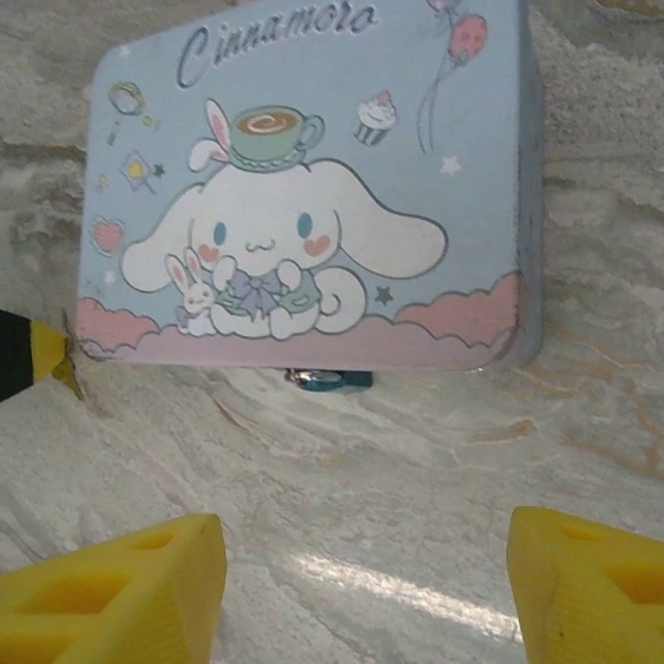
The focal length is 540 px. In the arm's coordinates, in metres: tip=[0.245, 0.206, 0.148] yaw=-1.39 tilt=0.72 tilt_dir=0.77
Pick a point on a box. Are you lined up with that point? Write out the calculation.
Box: pixel (313, 176)
Going straight down, the gripper lands at: (516, 461)
Gap right in the image ~ -0.043 m
Gap up in the image ~ 0.096 m
Image right, in the arm's axes = (cos(yaw), sin(yaw)) = (cos(-1.39), sin(-1.39)) = (0.180, -0.984)
Image up, in the arm's axes = (-sin(yaw), cos(yaw)) = (0.984, 0.180)
Move = gap right * image right + gap up * image up = -0.043 * (0.180, -0.984) + 0.096 * (0.984, 0.180) = (0.087, 0.060) m
Goal = tip + move = (0.245, 0.206) + (0.087, 0.060) = (0.332, 0.266) m
Length of the move = sqrt(0.087**2 + 0.060**2) = 0.106 m
Lined up (within 0.02 m)? 0.106 >= 0.02, so no
